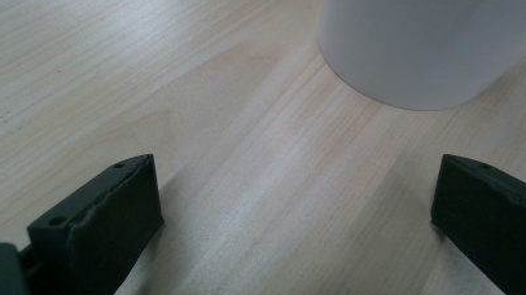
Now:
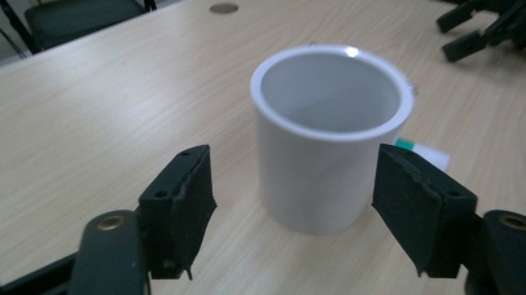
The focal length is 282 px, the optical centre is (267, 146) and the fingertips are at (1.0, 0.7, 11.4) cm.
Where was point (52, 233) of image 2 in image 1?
out of view
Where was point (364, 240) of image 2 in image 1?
[502, 120]
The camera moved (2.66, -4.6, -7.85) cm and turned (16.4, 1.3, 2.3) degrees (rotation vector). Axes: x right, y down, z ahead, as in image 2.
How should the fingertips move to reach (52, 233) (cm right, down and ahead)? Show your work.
Same point in image 1: out of view, so can't triangulate
Depth by eye: about 19.9 cm
Right of the camera = (x - centre x) * depth / focal length = (52 - 267) * 19.9 / 282 = -15.2 cm
Down from the camera = (y - centre y) * depth / focal length = (233 - 146) * 19.9 / 282 = 6.1 cm
From the fingertips = (right, down, depth) - fingertips = (-15.2, 6.1, 19.9) - (1.0, 0.7, 11.4) = (-16.2, 5.4, 8.5) cm
If I closed now, would that point be between the fingertips? no
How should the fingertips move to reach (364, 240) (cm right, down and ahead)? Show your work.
Same point in image 1: (502, 120)
Lens distortion: small
Without the rotation = (502, 120) rotated by (-16.4, -1.3, -2.3) degrees = (494, 192)
Parallax in x = 494 - 364 = 130 px
Pixels from centre = 494 - 267 = 227 px
Depth = (focal length * move right - pixels from centre * move ahead) / parallax = (282 * 2.66 - 227 * (-7.85)) / 130 = (750.12 - (-1781.95)) / 130 = 2532.07 / 130 = 19.5 cm
Right of the camera = (x - centre x) * depth / focal length = (364 - 267) * 19.5 / 282 = 6.7 cm
Down from the camera = (y - centre y) * depth / focal length = (240 - 146) * 19.5 / 282 = 6.5 cm
From the fingertips = (right, down, depth) - fingertips = (6.7, 6.5, 19.5) - (1.0, 0.7, 11.4) = (5.7, 5.8, 8.1) cm
If I closed now, would that point be between the fingertips? no
